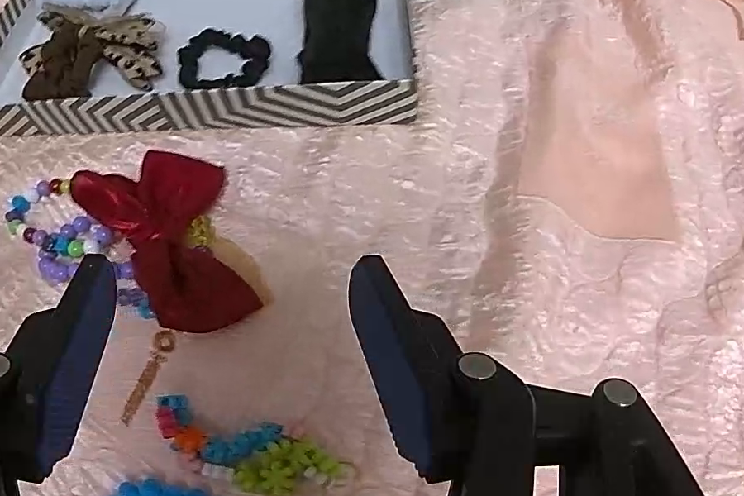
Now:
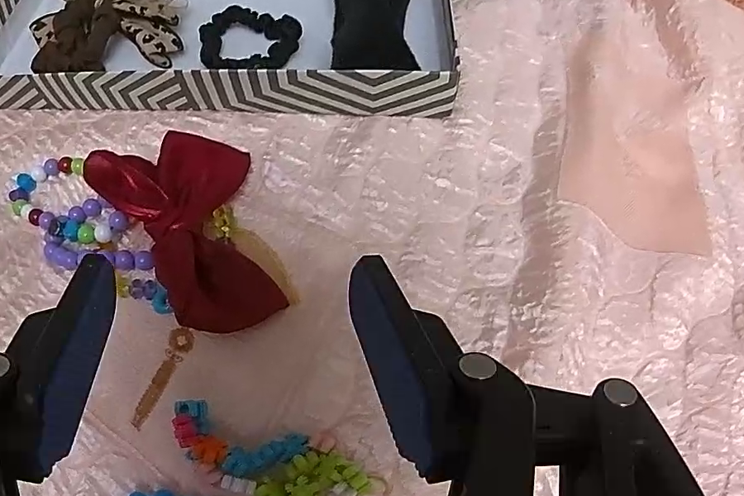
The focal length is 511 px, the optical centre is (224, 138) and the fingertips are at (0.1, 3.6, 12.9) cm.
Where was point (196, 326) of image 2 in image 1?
[177, 327]
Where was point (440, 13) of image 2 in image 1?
[402, 24]
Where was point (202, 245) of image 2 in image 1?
[181, 253]
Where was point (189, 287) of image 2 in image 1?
[168, 292]
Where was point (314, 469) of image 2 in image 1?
[287, 455]
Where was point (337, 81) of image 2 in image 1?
[304, 95]
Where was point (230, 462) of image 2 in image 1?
[209, 451]
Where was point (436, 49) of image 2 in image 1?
[400, 58]
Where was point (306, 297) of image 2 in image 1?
[279, 297]
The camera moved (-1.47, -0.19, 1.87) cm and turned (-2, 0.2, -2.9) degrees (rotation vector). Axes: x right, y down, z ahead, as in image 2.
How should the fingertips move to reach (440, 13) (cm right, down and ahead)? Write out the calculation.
Same point in image 1: (402, 24)
Lens distortion: too large to triangulate
Depth by eye ≈ 28.9 cm
Right of the camera ≈ 13.3 cm
Down from the camera ≈ -7.7 cm
Offset = (right, down, depth) - fingertips = (13.3, -7.7, 28.9) - (0.1, 3.6, 12.9) = (13.2, -11.3, 16.0) cm
Between the fingers? no
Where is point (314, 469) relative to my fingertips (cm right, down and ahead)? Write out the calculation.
Same point in image 1: (287, 455)
Lens distortion: too large to triangulate
Depth by eye ≈ 15.0 cm
Right of the camera ≈ 3.2 cm
Down from the camera ≈ 11.6 cm
Offset = (right, down, depth) - fingertips = (3.2, 11.6, 15.0) - (0.1, 3.6, 12.9) = (3.1, 8.0, 2.1) cm
Between the fingers? no
